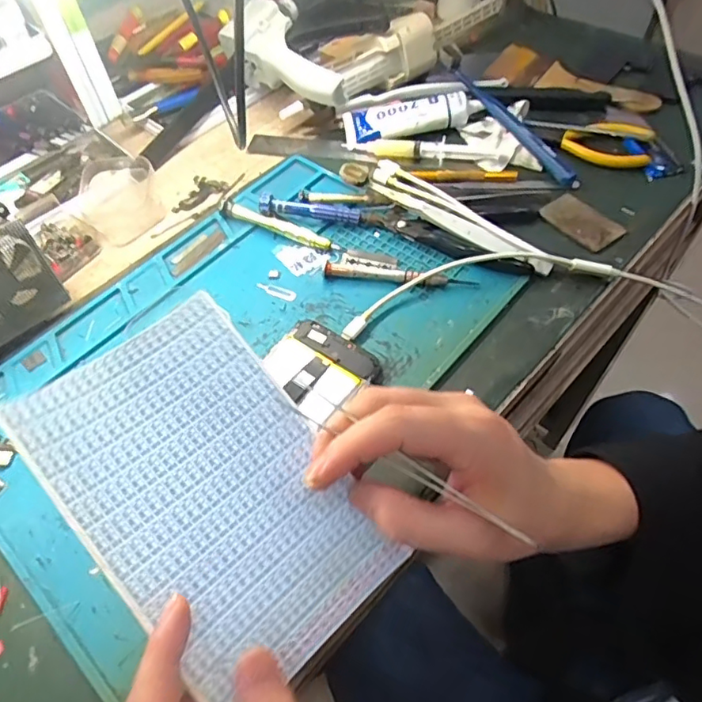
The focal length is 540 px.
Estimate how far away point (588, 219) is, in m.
0.426
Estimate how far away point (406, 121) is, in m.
0.496
